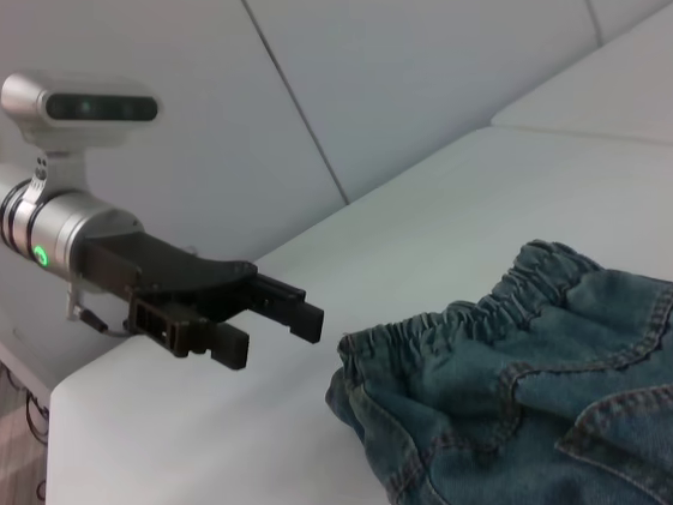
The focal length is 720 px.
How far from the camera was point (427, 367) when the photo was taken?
460 millimetres

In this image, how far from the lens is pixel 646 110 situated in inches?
27.18

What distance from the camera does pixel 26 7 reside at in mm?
702

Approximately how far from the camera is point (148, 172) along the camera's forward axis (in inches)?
31.00

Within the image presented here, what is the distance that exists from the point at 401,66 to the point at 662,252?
1.499 feet

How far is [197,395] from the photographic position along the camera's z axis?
0.617m

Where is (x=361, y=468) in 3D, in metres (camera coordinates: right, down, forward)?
(0.015, 0.129, 0.436)

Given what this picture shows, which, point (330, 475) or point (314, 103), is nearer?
point (330, 475)

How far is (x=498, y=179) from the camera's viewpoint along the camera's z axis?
715mm

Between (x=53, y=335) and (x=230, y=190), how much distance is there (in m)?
0.257

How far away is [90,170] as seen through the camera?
30.14 inches

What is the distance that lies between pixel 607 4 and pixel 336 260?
50.5cm

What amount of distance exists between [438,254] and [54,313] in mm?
447

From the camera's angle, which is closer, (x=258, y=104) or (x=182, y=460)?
(x=182, y=460)

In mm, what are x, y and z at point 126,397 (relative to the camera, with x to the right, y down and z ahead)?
(-196, 136, 683)

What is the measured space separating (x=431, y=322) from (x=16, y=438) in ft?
9.478

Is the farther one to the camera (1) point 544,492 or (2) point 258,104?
(2) point 258,104

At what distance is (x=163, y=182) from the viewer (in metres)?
0.797

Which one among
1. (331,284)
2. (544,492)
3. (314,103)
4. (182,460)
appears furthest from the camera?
(314,103)

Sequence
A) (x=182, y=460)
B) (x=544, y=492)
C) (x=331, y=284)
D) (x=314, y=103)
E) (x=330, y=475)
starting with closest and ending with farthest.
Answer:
(x=544, y=492), (x=330, y=475), (x=182, y=460), (x=331, y=284), (x=314, y=103)

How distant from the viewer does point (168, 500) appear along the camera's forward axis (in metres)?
0.503

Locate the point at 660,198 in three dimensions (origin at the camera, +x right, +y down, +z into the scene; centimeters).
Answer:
(23.6, -3.9, 53.6)

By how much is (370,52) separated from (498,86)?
17.8 cm
